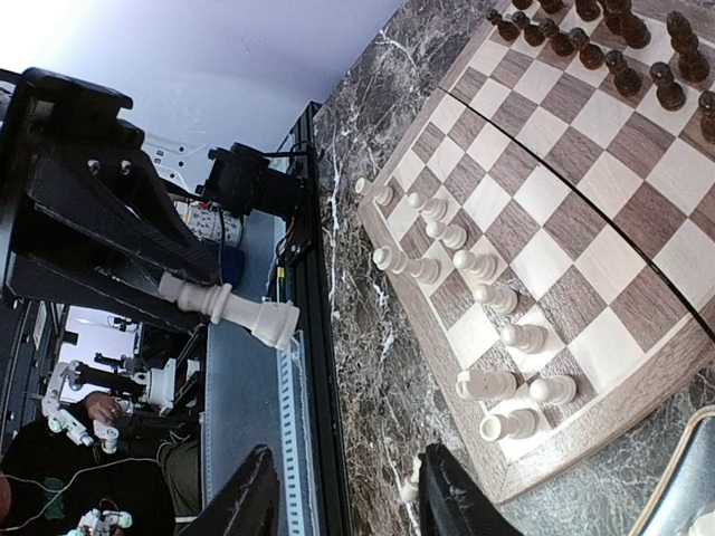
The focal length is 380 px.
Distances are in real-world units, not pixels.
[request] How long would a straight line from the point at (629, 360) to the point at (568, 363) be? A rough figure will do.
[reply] 33mm
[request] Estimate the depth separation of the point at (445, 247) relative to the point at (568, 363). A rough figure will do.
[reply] 94mm
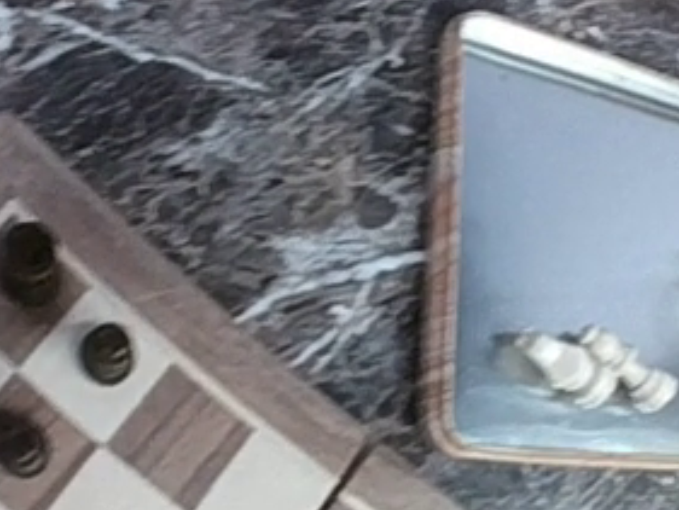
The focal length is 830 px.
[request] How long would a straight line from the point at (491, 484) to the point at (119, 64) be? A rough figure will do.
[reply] 190mm
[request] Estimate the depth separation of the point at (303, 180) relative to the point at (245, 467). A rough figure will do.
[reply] 57mm
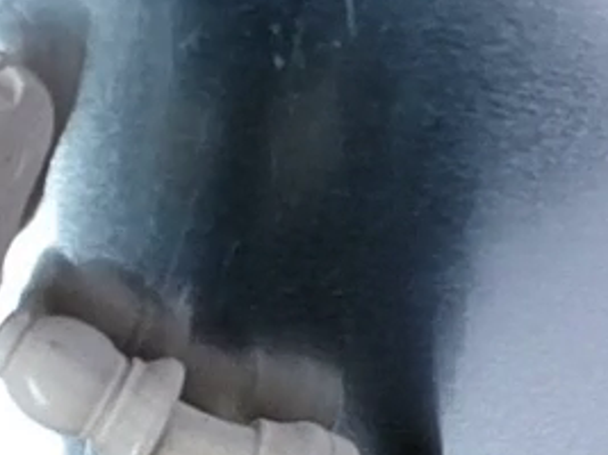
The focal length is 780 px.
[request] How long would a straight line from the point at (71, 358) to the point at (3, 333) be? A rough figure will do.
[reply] 8mm
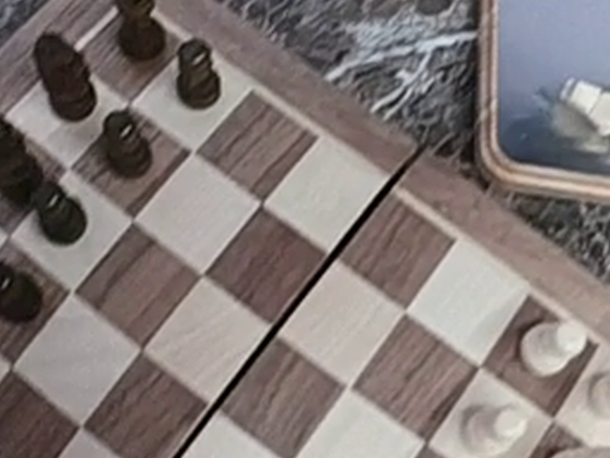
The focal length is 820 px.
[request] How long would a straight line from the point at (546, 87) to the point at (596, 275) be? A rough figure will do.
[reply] 81mm
